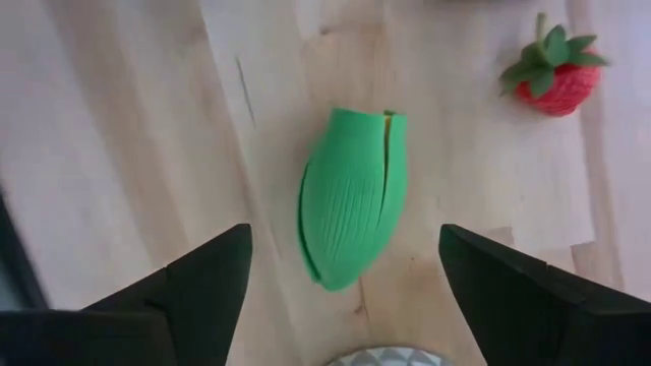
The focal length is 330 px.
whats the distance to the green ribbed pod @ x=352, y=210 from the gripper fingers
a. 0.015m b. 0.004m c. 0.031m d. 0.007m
c
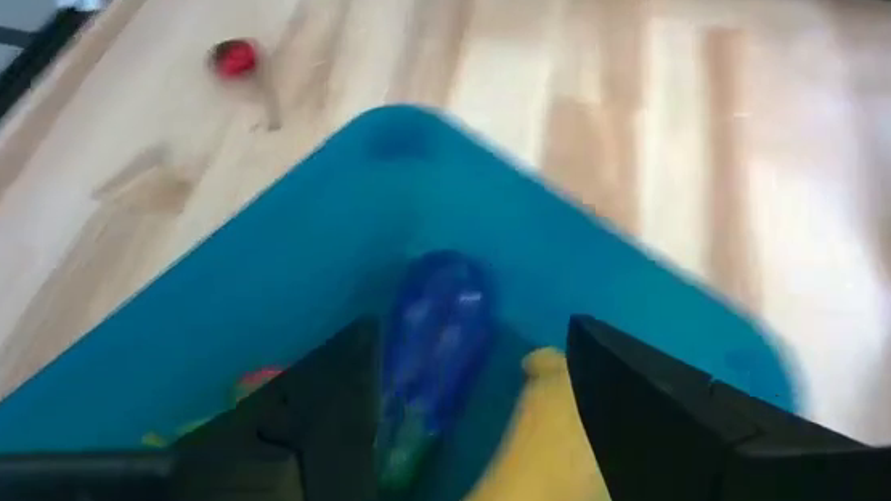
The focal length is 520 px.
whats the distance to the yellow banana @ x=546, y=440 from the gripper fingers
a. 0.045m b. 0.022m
a
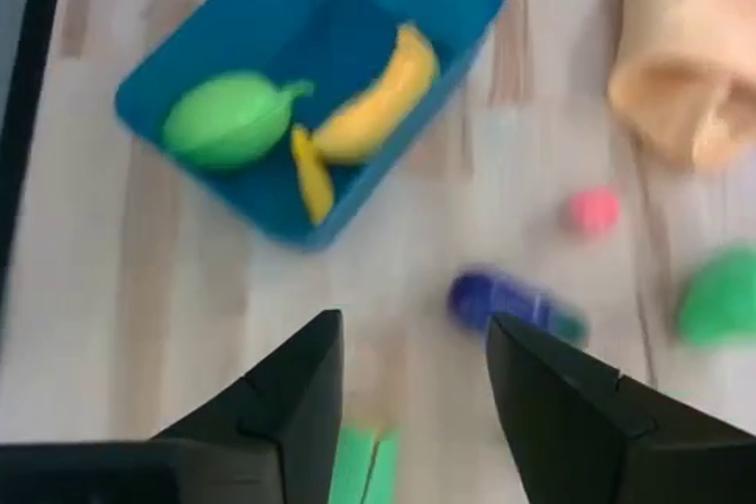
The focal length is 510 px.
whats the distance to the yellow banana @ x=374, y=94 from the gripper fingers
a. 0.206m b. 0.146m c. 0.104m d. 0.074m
a
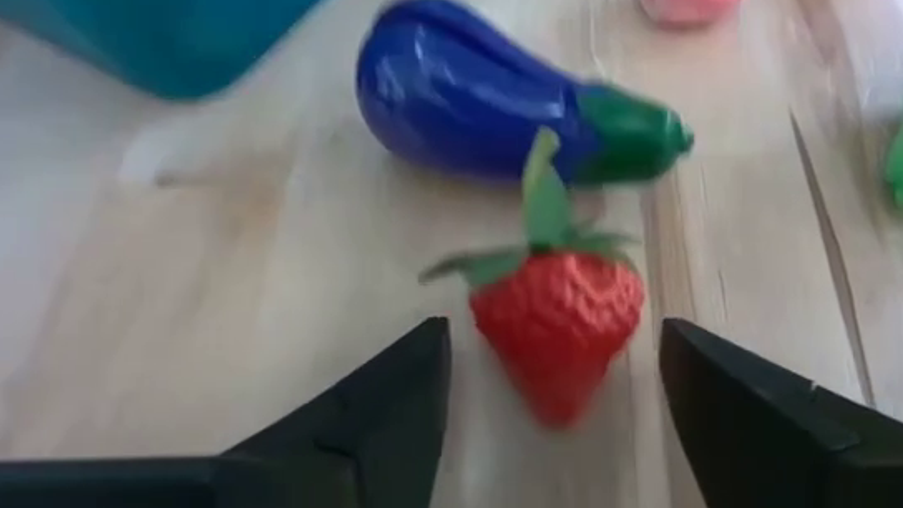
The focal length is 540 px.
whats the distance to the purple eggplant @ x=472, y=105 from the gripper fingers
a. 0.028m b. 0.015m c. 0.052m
c
